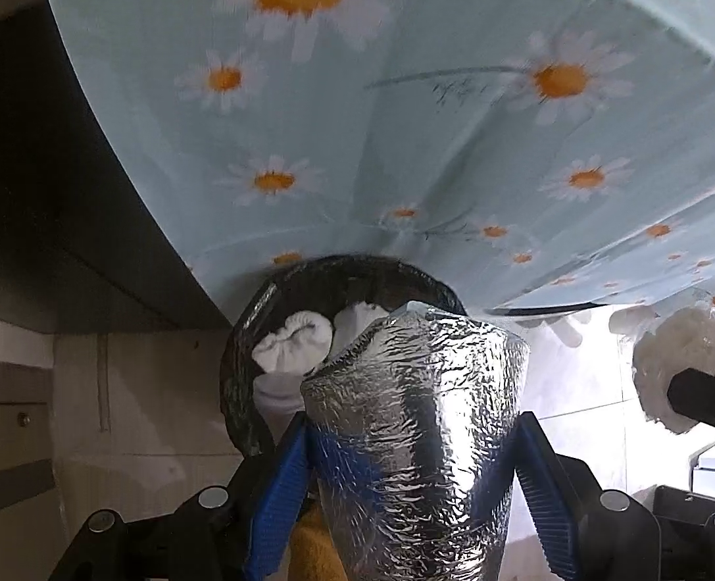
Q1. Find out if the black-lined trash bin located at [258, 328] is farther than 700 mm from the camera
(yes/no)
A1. no

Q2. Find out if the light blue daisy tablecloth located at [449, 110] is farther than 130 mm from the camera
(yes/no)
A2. yes

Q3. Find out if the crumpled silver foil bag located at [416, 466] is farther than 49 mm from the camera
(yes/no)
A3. yes

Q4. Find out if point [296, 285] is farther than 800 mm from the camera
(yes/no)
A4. no

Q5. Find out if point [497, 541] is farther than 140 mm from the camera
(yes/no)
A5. no

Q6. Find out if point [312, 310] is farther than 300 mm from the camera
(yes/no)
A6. yes

